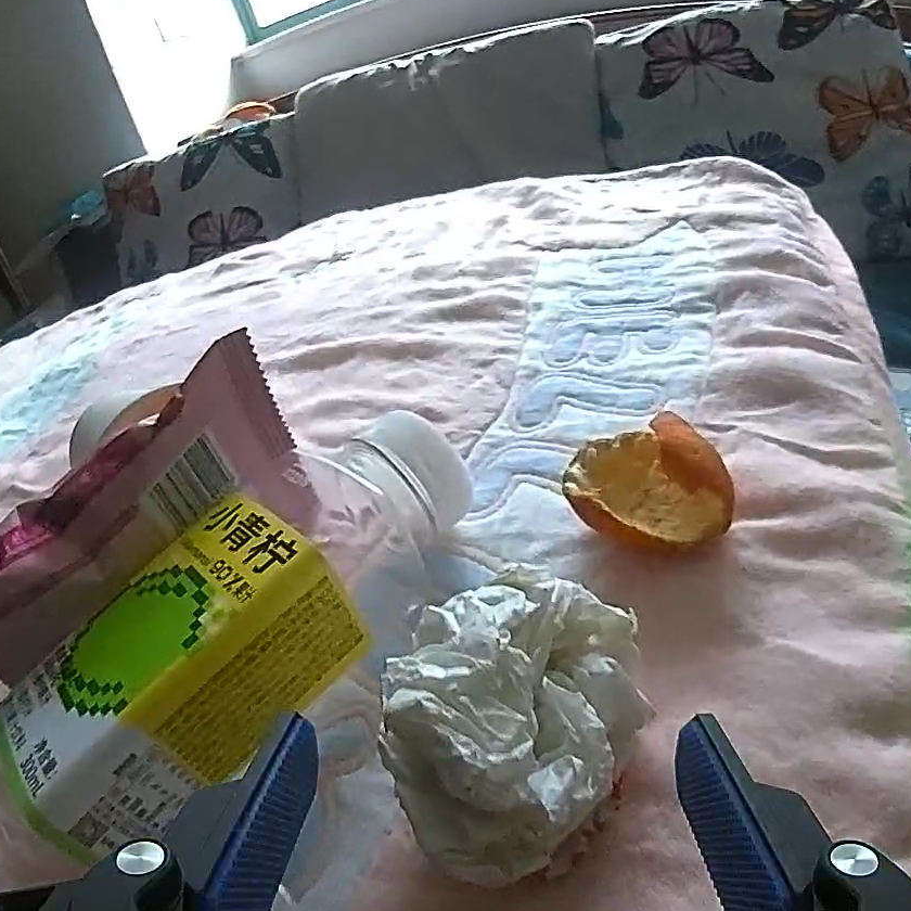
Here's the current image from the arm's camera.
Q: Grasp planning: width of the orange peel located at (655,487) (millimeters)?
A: Around 42 mm.
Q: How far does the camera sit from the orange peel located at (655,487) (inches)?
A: Around 6.9 in.
